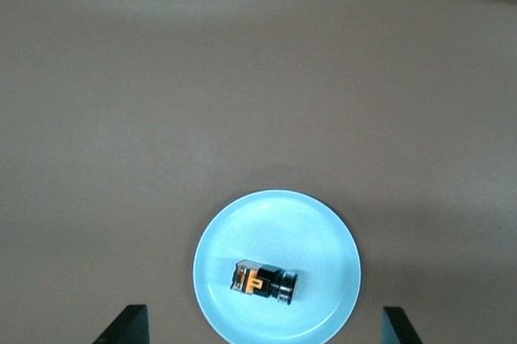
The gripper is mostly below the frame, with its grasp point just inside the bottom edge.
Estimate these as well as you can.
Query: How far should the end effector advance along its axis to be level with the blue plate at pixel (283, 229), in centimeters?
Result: 28.9
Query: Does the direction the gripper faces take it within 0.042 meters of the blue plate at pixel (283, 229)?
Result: Yep.
